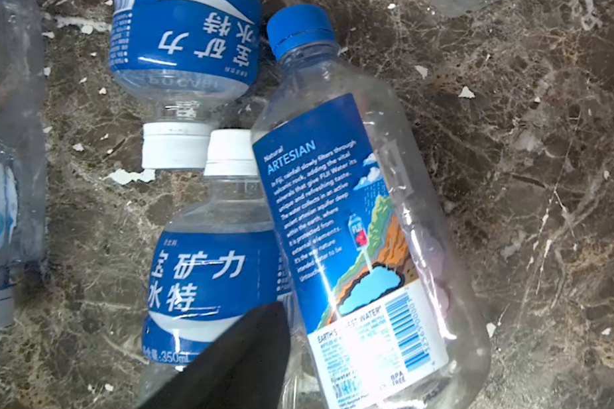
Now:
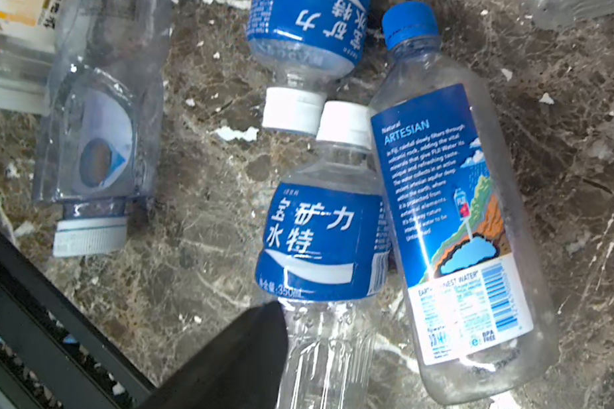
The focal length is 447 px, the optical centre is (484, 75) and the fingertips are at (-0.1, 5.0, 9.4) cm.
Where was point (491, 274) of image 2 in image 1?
[396, 307]
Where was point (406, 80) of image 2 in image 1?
[295, 96]
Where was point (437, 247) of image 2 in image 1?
[334, 284]
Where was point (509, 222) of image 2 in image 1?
[426, 238]
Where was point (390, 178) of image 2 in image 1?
[278, 212]
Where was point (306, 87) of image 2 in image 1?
[195, 116]
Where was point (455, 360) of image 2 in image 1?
[368, 408]
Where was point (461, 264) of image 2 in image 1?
[361, 300]
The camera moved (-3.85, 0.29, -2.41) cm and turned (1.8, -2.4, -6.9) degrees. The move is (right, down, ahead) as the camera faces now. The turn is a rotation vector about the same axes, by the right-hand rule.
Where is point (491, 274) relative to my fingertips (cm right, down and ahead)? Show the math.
In image 1: (396, 307)
Lens distortion: small
Corrected for the turn = (396, 307) rotated by (-1.8, 2.4, 6.9) degrees = (386, 312)
Shift in x = 386 - 491 = -105 px
Pixels from centre = 386 - 484 = -98 px
Depth = (focal length · move right - pixels from centre · move ahead) / shift = (447 · (-3.85) - (-98) · (-2.41)) / (-105) = (-1720.95 - 236.18) / (-105) = -1957.13 / (-105) = 18.6 cm
Right of the camera ≈ 0.3 cm
Down from the camera ≈ 7.7 cm
Offset = (right, down, depth) - fingertips = (0.3, 7.7, 18.6) - (-0.1, 5.0, 9.4) = (0.4, 2.7, 9.2) cm
If I closed now, would that point be between the fingertips? no
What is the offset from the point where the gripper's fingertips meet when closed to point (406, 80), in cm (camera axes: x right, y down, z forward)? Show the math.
In image 1: (295, 96)
Lens distortion: small
Corrected for the turn = (295, 96) rotated by (-1.8, 2.4, 6.9) degrees = (314, 88)
Shift in x = 314 - 406 = -92 px
Pixels from centre = 314 - 484 = -170 px
Depth = (focal length · move right - pixels from centre · move ahead) / shift = (447 · (-3.85) - (-170) · (-2.41)) / (-92) = (-1720.95 - 409.7) / (-92) = -2130.65 / (-92) = 23.2 cm
Right of the camera = (x - centre x) · depth / focal length = (406 - 484) · 23.2 / 447 = -4.0 cm
Down from the camera = (y - centre y) · depth / focal length = (80 - 75) · 23.2 / 447 = 0.3 cm
Offset = (right, down, depth) - fingertips = (-4.0, 0.3, 23.2) - (-0.1, 5.0, 9.4) = (-3.9, -4.7, 13.8) cm
If I closed now, would that point be between the fingertips? no
